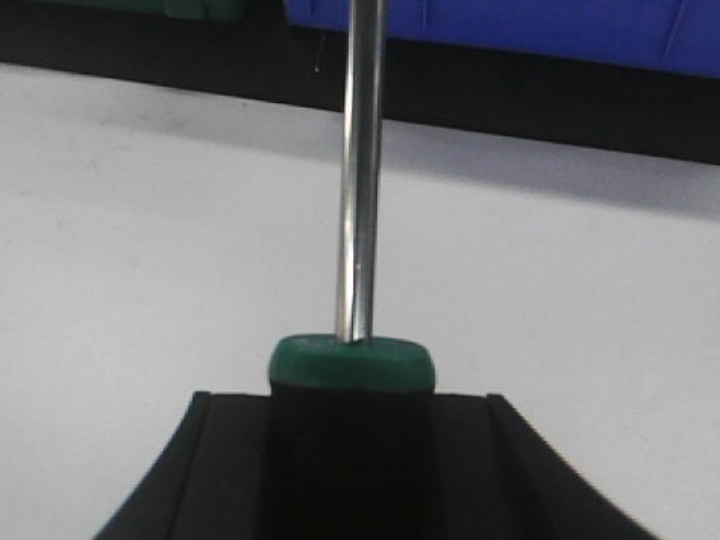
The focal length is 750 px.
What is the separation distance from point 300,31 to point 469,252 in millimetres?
267

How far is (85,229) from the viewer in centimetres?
56.6

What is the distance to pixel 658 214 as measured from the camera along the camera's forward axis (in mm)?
568

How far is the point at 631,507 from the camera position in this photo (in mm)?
427

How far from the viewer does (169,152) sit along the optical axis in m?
0.621

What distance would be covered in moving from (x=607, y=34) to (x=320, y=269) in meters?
0.297

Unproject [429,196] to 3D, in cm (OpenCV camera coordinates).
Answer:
(5.4, -5.8, 58.3)

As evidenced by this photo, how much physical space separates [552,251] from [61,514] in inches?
14.29

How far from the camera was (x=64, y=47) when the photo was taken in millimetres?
690

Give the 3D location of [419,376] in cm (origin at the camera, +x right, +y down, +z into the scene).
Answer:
(0.9, 1.6, 11.1)

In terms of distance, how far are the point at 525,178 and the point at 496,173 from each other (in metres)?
0.023

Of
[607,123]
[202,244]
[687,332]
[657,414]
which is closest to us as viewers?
[657,414]

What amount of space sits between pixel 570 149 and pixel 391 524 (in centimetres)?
55.1

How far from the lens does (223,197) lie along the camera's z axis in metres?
0.586

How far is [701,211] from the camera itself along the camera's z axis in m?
0.569

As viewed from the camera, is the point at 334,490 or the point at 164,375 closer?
the point at 334,490

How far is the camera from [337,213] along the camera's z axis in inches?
22.61

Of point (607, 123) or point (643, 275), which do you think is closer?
point (643, 275)

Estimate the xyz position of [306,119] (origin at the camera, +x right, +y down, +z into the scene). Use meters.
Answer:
(-0.046, -0.131, 0.645)

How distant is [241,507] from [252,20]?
25.14 inches

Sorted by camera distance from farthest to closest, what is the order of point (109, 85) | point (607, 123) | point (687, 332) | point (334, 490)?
point (109, 85), point (607, 123), point (687, 332), point (334, 490)

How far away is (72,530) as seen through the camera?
1.380 ft

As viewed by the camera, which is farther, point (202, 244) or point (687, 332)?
point (202, 244)
